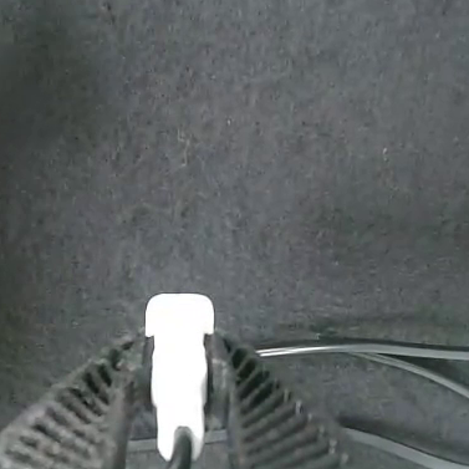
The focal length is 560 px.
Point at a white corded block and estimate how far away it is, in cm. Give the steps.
Position in the image: (181, 320)
Endpoints: (179, 294), (179, 428)
Span in pixels = 428 - 294 = 134 px
True span ~ 3.1 cm
Depth = focal length * true span / span in pixels = 560 * 3.1 / 134 = 13.0 cm
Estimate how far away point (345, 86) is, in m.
0.182
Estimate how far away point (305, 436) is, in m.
0.095
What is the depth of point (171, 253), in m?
0.196
